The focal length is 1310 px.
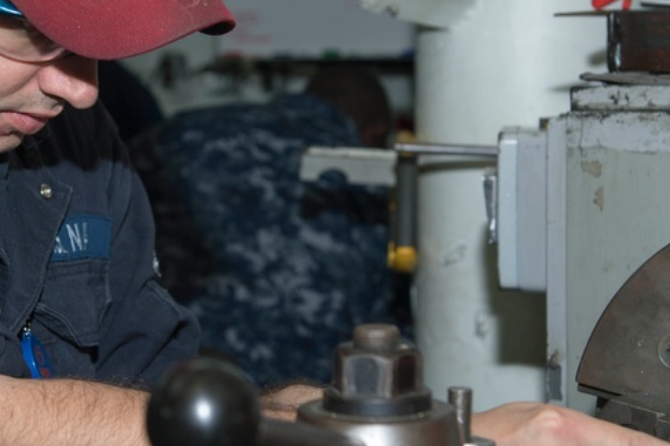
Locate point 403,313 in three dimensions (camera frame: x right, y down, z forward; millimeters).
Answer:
(143, 190, 2781)

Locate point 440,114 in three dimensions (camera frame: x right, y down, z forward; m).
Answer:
(0.15, -0.16, 1.91)

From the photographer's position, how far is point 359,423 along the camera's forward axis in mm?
680

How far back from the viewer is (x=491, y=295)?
1.92 m

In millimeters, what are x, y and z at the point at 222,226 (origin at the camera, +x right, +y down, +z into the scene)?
(-233, 7, 2695)

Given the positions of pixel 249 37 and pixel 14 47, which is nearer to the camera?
pixel 14 47

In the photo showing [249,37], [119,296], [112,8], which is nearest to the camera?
[112,8]

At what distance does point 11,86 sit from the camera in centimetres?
114

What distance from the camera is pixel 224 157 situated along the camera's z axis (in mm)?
2710

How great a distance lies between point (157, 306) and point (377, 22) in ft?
7.56

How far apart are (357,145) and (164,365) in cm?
154

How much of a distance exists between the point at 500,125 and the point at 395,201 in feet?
0.92

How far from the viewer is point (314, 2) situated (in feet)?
12.4

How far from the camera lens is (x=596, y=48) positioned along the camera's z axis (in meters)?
1.83

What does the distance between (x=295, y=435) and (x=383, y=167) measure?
1413 mm

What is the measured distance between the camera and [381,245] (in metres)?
2.75

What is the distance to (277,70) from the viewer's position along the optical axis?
400 cm

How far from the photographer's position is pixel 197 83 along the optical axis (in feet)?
13.6

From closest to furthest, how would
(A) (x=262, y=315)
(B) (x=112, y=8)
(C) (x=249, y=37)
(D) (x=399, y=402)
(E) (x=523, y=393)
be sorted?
(D) (x=399, y=402)
(B) (x=112, y=8)
(E) (x=523, y=393)
(A) (x=262, y=315)
(C) (x=249, y=37)

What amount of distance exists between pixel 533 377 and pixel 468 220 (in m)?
0.24

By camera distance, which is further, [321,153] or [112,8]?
[321,153]

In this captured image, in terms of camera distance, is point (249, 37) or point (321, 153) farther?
point (249, 37)

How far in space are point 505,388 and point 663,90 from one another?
0.80 metres
